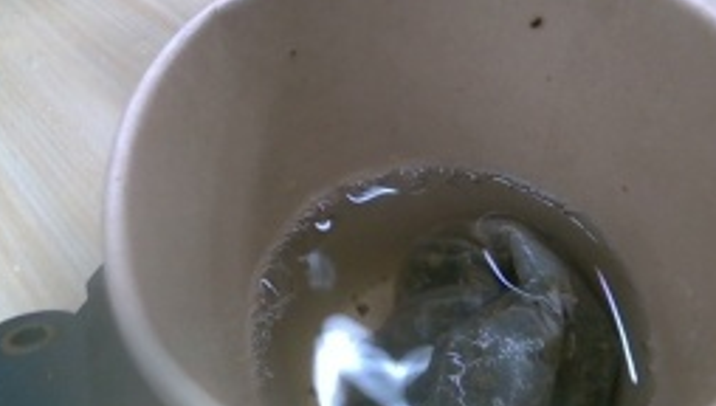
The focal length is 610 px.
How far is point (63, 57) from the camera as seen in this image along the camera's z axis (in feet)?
0.815

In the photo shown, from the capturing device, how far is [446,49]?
0.374ft

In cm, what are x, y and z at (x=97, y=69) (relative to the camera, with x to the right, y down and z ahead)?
(-10.2, -5.3, 24.0)

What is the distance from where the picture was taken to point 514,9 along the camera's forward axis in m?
0.101

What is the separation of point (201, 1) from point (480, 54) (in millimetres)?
191

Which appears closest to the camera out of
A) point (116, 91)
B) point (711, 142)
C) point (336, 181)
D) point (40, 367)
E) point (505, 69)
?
point (40, 367)

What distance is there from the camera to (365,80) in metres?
0.118

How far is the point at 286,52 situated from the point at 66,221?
0.122m

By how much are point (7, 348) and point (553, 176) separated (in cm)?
10.3

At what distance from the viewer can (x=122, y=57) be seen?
24.4 cm

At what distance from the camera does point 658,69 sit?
89mm

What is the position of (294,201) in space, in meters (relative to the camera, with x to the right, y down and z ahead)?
(-0.013, 0.000, 0.130)

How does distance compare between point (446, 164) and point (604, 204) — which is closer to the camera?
point (604, 204)

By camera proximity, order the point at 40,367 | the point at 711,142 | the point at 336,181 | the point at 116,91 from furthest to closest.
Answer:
the point at 116,91 → the point at 336,181 → the point at 711,142 → the point at 40,367

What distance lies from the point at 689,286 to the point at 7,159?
208 mm

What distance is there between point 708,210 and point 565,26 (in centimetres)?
3.6

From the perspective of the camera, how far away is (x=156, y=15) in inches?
10.38

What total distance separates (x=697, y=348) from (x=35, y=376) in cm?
8.4

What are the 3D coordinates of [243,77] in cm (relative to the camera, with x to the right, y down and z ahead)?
(-1.8, -2.0, 9.4)

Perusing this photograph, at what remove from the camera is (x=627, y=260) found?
0.114m

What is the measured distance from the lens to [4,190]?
20.0cm

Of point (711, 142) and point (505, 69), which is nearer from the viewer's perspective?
point (711, 142)

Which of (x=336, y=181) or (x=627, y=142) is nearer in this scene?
(x=627, y=142)
